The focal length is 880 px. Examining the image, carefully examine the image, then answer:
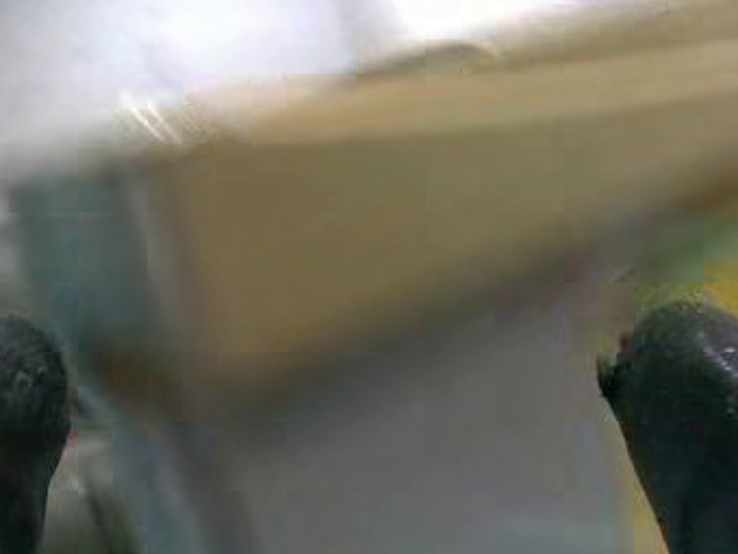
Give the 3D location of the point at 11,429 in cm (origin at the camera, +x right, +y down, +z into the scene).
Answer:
(-3.3, 1.4, 7.9)

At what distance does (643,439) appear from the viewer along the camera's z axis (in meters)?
0.10

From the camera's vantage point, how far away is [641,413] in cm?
9.6

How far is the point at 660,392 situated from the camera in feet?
0.30

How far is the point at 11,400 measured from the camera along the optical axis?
80 mm

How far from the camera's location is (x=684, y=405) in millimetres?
87

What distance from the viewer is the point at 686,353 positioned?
0.09 metres

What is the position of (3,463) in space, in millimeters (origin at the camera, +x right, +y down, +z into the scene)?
(-33, 17, 76)

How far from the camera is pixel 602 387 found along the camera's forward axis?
11.0 cm

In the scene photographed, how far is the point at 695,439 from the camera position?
85mm

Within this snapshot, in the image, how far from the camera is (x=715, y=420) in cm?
8.2
